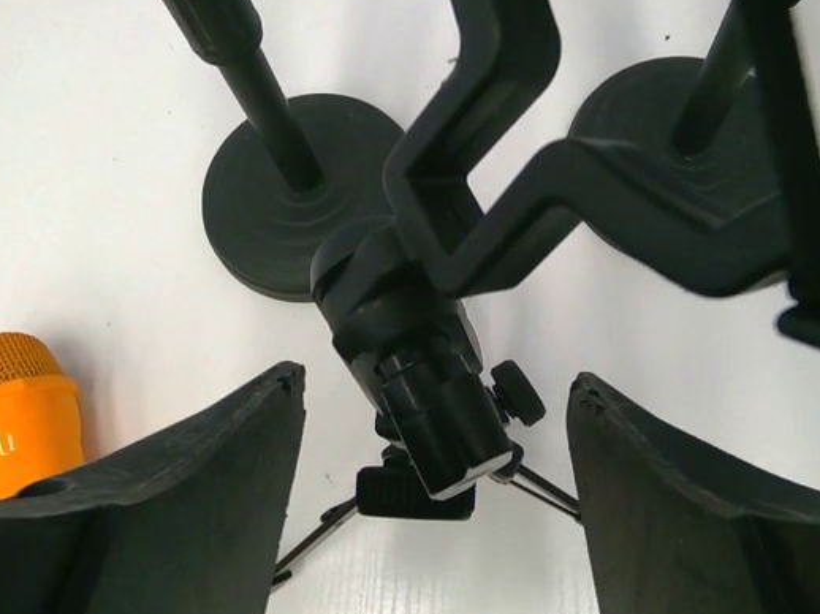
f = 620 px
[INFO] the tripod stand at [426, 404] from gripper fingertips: 3 in
